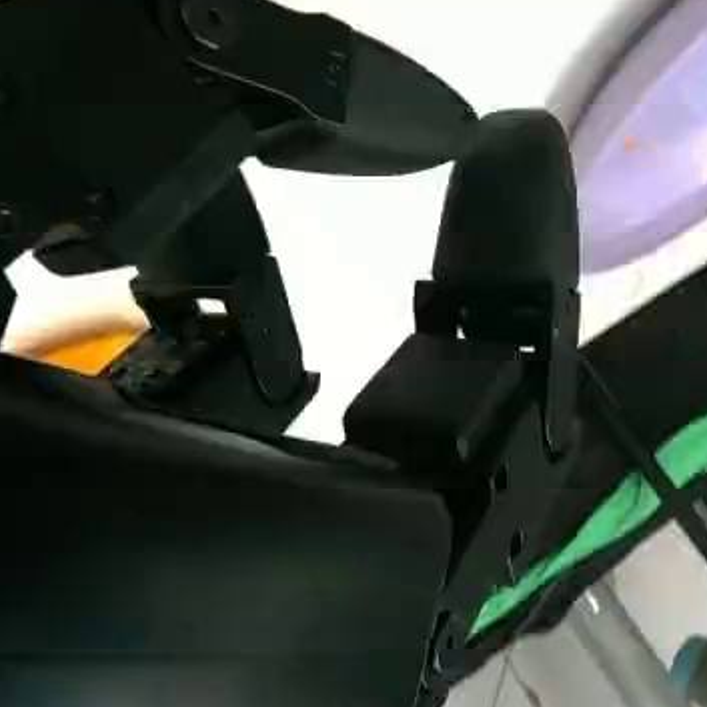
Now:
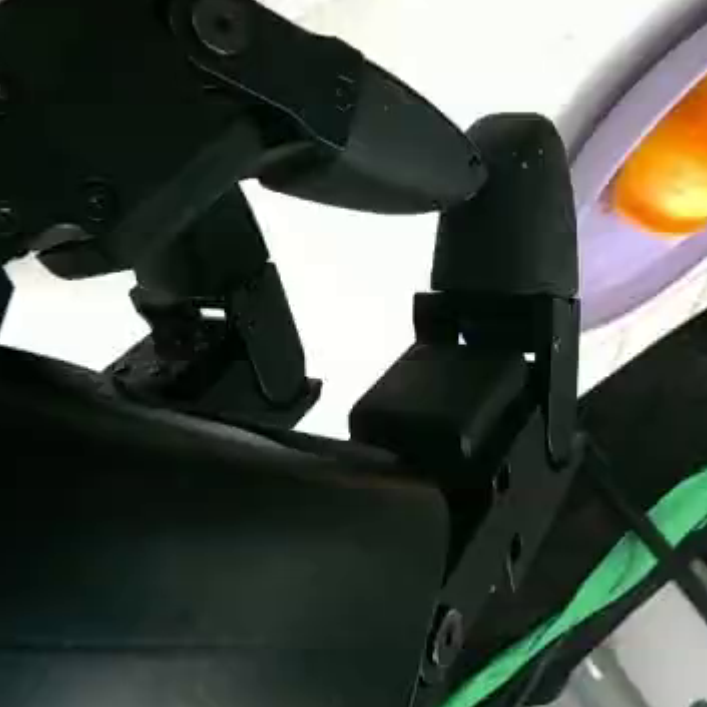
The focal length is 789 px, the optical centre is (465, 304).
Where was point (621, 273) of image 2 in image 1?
[641, 212]
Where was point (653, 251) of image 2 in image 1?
[676, 190]
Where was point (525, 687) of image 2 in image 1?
[526, 617]
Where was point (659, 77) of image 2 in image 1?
[697, 3]
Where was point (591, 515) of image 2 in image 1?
[598, 455]
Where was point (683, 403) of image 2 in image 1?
[696, 347]
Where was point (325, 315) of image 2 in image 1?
[337, 246]
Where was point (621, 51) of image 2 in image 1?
out of view
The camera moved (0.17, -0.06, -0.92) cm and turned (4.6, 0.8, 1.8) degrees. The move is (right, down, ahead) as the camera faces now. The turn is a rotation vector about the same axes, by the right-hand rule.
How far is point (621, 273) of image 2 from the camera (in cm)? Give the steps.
In image 1: (641, 212)
Lens distortion: small
Without the rotation = (641, 212) rotated by (-4.6, -0.8, -1.8) degrees = (626, 271)
Shift in x = 626 − 621 = 5 px, too small to triangulate
Estimated depth ≈ 41.6 cm
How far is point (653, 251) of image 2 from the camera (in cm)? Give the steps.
In image 1: (676, 190)
Lens distortion: small
Without the rotation = (676, 190) rotated by (-4.6, -0.8, -1.8) degrees = (660, 248)
Shift in x = 660 − 653 = 7 px, too small to triangulate
Estimated depth ≈ 42.2 cm
